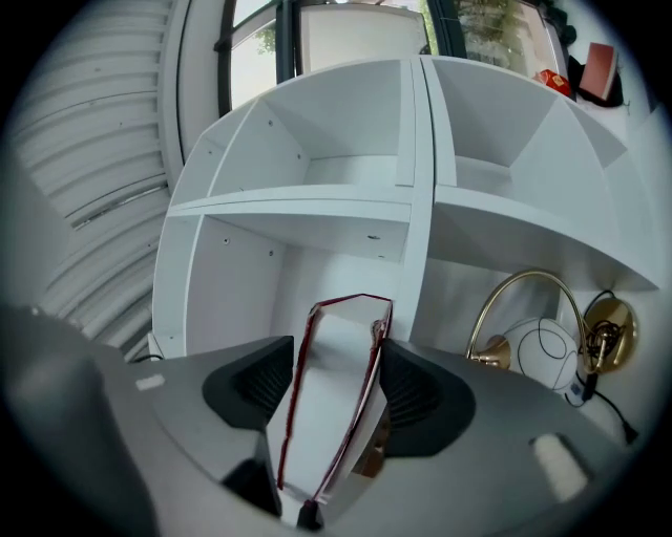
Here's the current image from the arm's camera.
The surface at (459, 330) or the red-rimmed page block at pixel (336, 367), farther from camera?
surface at (459, 330)
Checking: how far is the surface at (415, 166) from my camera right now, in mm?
111
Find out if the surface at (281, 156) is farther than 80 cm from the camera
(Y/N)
N
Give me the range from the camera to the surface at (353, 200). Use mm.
128
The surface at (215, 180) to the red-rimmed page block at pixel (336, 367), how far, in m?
0.331
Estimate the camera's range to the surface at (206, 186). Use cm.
41.7
